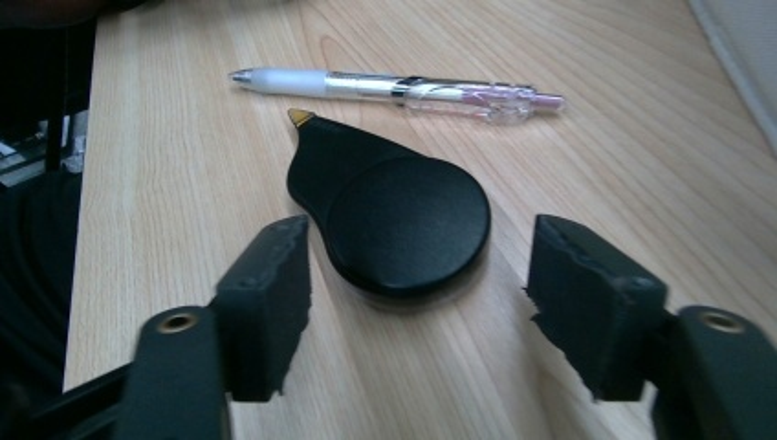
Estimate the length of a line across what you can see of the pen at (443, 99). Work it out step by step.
Real size ≈ 14.5 cm
Endpoints: (236, 84), (562, 108)
Size in pixels = sqrt((562 - 236)^2 + (108 - 84)^2) = 327 px
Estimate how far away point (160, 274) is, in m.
0.138
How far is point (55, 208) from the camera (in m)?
0.259
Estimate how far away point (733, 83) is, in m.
0.145
